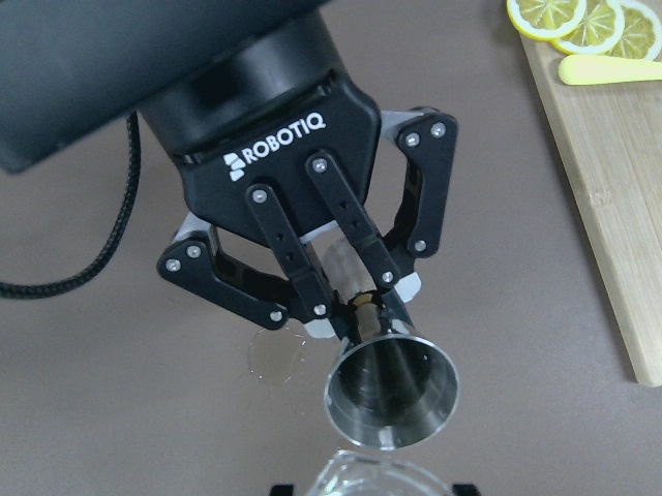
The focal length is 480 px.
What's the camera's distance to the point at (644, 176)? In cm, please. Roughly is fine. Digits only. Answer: 36
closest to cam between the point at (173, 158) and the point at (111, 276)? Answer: point at (173, 158)
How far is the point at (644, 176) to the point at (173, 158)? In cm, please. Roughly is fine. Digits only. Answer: 35
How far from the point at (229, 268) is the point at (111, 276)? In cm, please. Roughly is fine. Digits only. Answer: 21
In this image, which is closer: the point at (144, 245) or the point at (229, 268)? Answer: point at (229, 268)
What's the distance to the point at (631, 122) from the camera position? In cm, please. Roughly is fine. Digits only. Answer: 36
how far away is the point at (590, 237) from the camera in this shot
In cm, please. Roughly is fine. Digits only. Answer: 37
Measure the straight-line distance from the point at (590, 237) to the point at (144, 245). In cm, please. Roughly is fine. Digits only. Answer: 34
